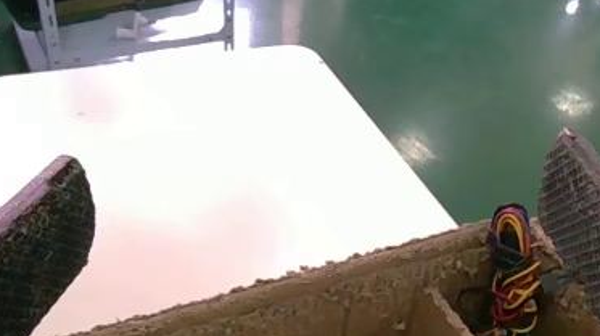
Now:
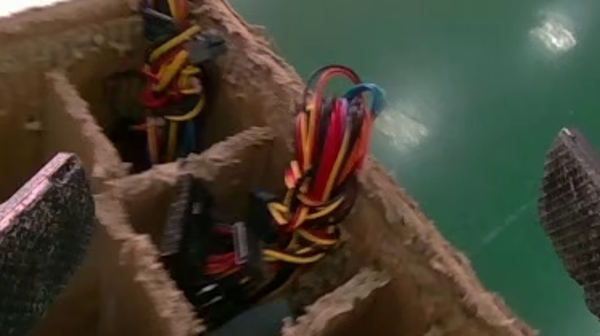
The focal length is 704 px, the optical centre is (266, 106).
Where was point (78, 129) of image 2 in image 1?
out of view
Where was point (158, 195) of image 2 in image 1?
out of view
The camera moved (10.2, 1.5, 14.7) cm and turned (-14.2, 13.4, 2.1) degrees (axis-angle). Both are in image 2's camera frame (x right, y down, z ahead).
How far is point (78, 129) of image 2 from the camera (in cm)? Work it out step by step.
Match in image 1: out of view, so can't triangulate
Depth by eye ≈ 32.9 cm
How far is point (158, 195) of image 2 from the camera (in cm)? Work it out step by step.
Match in image 1: out of view, so can't triangulate
Depth by eye ≈ 31.4 cm
